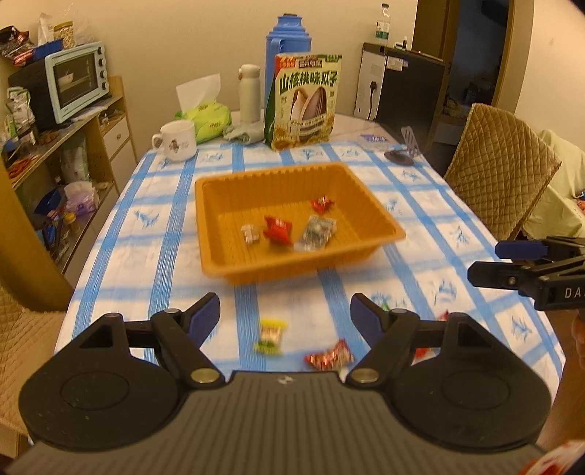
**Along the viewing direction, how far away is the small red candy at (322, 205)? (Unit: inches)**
The camera is 18.9 inches from the small red candy at (322, 205).

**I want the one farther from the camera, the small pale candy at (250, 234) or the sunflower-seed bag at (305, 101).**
Probably the sunflower-seed bag.

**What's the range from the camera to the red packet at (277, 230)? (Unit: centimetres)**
The depth is 40.1 centimetres.

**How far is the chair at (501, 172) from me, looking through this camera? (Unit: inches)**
Roughly 29.0 inches.

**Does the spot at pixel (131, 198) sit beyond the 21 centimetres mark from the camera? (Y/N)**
Y.

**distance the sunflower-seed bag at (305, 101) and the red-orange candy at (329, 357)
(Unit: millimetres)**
It comes to 568 millimetres.

